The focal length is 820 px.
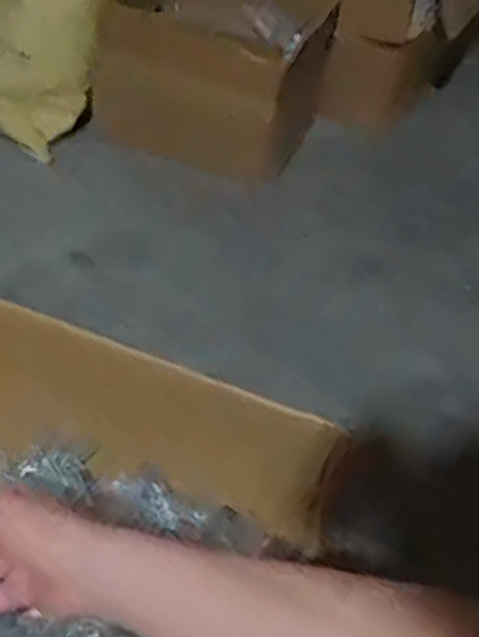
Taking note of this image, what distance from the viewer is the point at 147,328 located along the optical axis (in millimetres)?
1030

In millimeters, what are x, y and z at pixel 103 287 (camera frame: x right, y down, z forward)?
(-175, -39, 1043)

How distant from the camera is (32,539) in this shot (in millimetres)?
490

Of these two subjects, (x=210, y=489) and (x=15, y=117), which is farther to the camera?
(x=15, y=117)

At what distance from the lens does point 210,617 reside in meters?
0.448

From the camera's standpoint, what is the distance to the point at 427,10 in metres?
1.199

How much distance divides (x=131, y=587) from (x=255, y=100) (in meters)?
0.788

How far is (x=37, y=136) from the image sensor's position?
120.6cm

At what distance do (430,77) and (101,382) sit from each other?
2.939 ft

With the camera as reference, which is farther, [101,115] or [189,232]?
[101,115]

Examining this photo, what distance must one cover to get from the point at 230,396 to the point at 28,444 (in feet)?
0.809

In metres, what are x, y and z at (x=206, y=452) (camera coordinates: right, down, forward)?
(-0.028, 0.112, 0.698)

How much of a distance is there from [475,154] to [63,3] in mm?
765

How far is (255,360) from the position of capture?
104.3cm

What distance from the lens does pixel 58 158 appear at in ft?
3.801

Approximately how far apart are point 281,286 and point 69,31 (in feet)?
1.661

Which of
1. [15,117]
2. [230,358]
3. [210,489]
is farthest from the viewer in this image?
[15,117]

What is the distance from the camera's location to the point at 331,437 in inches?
25.55

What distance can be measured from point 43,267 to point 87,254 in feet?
0.229

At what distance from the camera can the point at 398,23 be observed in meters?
1.189

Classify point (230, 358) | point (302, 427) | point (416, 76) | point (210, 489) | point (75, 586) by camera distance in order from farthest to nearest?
1. point (416, 76)
2. point (230, 358)
3. point (210, 489)
4. point (302, 427)
5. point (75, 586)

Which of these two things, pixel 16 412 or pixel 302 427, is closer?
pixel 302 427

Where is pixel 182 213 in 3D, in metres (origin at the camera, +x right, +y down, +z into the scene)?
(-0.076, -0.141, 1.087)
